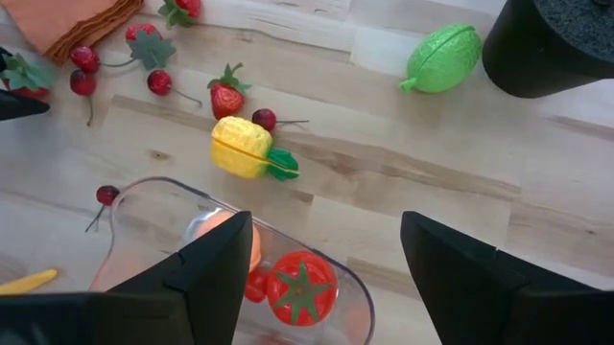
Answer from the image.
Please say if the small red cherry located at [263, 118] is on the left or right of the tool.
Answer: Left for the small red cherry located at [263, 118].
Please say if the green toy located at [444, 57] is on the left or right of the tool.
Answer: Right for the green toy located at [444, 57].
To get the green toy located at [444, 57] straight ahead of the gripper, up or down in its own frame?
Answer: It's up.
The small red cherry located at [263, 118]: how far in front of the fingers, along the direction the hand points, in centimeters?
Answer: That'd be 18.5 centimeters.
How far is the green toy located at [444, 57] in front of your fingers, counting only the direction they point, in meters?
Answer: 0.175 meters along the approach axis.
